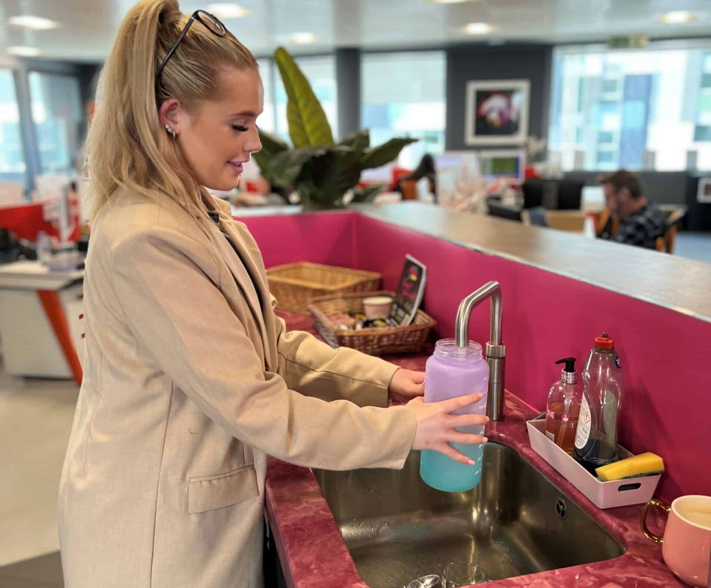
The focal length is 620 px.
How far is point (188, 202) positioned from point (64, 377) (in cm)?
359

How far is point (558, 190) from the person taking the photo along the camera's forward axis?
7.62 metres

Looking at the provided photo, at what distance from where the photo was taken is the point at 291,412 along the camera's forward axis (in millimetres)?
882

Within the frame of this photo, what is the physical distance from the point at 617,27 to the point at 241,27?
16.4 feet

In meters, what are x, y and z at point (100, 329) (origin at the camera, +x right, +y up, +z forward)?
(-0.37, -0.05, 0.90)

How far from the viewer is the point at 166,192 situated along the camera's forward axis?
2.81 ft

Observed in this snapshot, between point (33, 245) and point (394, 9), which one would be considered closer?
point (33, 245)

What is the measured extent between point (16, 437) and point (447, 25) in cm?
706

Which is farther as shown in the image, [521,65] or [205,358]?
[521,65]

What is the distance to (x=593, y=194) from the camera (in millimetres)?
8641

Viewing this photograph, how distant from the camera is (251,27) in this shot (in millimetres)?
7738

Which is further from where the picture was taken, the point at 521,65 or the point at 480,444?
the point at 521,65

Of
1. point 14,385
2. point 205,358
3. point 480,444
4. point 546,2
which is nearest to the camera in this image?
point 205,358

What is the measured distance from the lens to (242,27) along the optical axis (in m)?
7.72

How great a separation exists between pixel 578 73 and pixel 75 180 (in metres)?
7.77

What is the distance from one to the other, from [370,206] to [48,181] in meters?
3.60

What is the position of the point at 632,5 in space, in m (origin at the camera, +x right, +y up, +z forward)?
(3.02, 3.15, 6.73)

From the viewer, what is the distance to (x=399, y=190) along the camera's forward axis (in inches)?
312

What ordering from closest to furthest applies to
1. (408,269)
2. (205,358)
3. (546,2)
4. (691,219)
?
(205,358), (408,269), (546,2), (691,219)

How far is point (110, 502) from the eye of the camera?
944 mm

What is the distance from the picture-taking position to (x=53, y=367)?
395 cm

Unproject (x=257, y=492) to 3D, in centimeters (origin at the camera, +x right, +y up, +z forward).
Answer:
(-16, -33, 101)

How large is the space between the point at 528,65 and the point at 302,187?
8.32 metres
